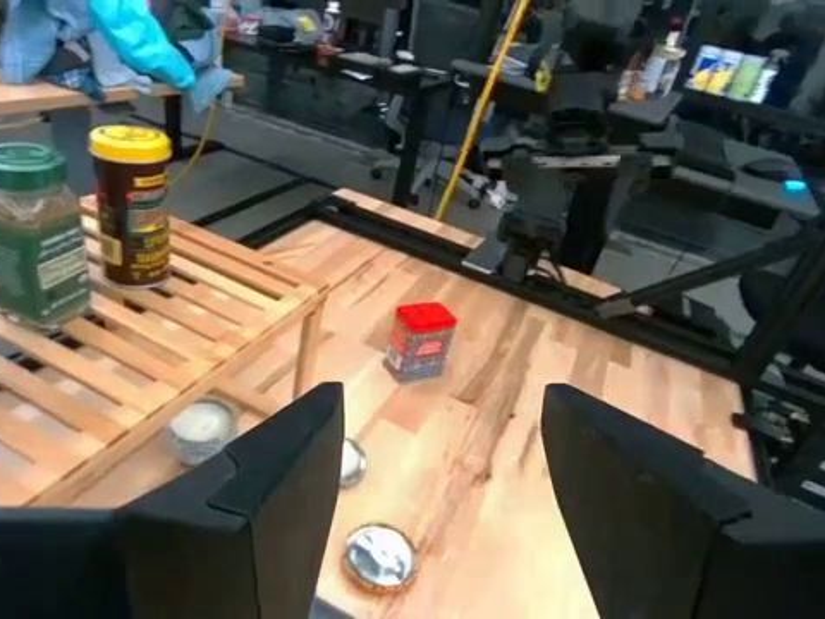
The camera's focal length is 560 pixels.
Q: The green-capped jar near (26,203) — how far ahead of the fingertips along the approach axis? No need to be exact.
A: 22 cm
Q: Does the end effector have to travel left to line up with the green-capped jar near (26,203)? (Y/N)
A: Y
